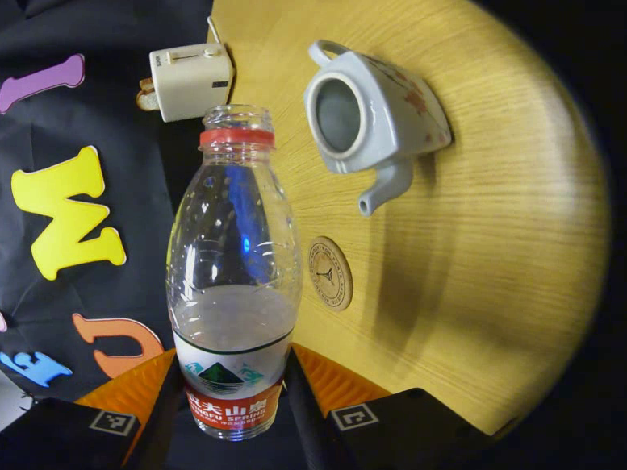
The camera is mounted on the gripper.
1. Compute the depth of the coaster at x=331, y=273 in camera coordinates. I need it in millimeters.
319 mm from the camera.
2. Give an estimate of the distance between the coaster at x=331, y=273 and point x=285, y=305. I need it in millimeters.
Approximately 226 mm.
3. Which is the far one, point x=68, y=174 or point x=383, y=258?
Point x=68, y=174 is further away.
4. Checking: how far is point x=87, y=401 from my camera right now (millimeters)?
Close to 48 mm.
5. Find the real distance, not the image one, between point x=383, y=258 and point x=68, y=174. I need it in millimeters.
My estimate is 699 mm.
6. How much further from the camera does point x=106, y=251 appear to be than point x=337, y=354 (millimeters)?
Around 127 mm, I think.
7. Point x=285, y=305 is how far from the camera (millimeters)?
Approximately 97 mm.
